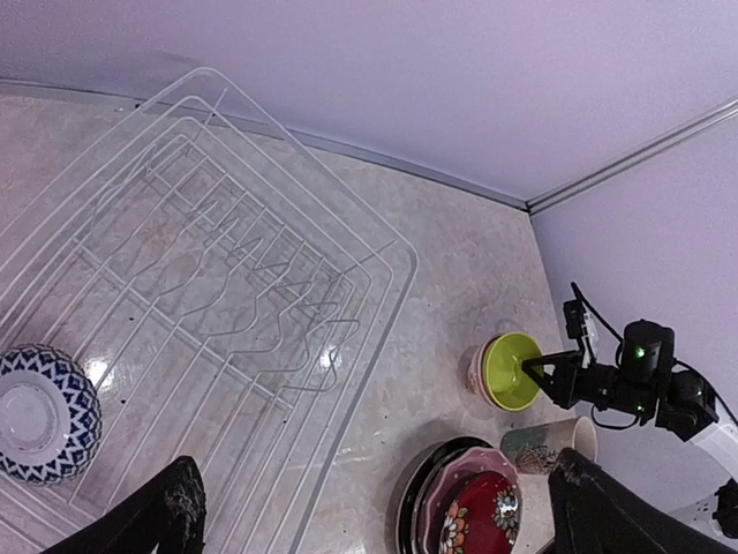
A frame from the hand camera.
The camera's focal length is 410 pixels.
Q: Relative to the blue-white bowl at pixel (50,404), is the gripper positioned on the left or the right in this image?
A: right
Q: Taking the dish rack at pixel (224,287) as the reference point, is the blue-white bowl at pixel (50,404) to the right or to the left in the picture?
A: left
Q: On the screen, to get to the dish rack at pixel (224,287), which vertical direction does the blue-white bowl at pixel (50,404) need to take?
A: up
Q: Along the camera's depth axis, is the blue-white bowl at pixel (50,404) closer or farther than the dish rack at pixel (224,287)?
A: closer
